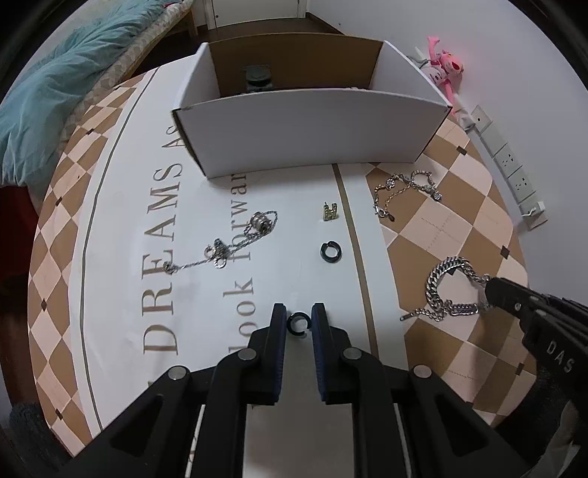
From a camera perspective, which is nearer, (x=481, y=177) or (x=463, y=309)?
(x=463, y=309)

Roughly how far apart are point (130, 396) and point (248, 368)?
0.415 ft

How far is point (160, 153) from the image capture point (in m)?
0.176

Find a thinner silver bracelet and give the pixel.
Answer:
(407,187)

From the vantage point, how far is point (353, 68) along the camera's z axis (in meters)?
0.188

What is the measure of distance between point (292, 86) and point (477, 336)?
290 millimetres

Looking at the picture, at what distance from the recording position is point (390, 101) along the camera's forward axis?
113mm

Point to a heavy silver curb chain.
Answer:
(444,291)

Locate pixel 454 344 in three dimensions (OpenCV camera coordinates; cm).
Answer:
(11.7, 7.5, 12.2)

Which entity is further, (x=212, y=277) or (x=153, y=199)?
(x=153, y=199)

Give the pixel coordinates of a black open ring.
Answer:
[330,252]

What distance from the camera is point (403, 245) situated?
0.149 m

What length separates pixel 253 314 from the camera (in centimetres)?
13.0

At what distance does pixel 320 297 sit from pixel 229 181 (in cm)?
10.6

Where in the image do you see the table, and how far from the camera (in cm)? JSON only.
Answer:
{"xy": [108, 220], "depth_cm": 15.1}

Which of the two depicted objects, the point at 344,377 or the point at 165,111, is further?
the point at 165,111

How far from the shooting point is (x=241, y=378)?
0.064 m

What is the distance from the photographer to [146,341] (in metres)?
0.119

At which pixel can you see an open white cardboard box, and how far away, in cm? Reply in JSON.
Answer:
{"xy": [314, 127], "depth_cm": 13.2}

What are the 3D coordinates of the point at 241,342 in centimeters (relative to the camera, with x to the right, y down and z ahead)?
(-3.2, 6.1, 12.4)

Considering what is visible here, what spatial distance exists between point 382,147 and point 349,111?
49 mm

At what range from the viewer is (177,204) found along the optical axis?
156 millimetres

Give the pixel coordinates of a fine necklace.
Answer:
(228,250)
